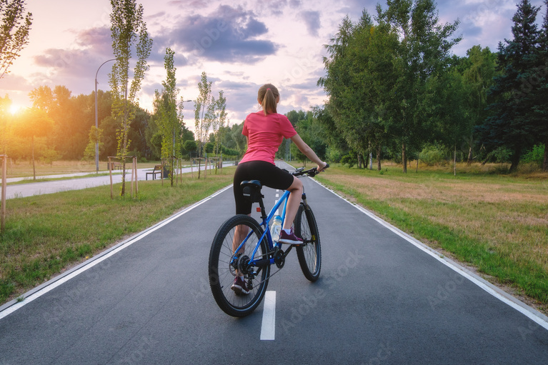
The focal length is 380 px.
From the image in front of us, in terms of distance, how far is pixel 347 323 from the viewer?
11.6 ft

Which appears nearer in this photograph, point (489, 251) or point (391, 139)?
point (489, 251)

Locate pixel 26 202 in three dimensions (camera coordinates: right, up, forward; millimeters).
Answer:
(-7717, -619, 11568)

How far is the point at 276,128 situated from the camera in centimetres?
391

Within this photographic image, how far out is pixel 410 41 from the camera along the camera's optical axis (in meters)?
33.9

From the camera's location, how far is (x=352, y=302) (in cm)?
406

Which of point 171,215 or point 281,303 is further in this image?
point 171,215

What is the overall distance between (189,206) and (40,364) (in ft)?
31.3

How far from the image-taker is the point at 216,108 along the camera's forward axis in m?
31.0

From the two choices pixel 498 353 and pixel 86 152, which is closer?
pixel 498 353

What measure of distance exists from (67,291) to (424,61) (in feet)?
117

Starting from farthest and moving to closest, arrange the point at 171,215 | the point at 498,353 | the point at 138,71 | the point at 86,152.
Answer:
1. the point at 86,152
2. the point at 138,71
3. the point at 171,215
4. the point at 498,353

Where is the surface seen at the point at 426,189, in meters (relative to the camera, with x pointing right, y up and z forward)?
(7.33, -0.33, 18.20)

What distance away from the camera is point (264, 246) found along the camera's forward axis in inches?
153

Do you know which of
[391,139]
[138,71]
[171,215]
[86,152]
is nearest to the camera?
[171,215]

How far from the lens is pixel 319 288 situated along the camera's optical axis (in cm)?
451

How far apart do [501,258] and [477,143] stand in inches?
1481

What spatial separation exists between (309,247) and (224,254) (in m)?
1.60

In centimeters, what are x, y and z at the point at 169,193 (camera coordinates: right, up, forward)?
(-422, -45, 1510)

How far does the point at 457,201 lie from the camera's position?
13246mm

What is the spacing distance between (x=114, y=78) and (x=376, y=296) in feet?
39.2

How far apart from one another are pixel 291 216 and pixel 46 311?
104 inches

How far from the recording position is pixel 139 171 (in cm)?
3744
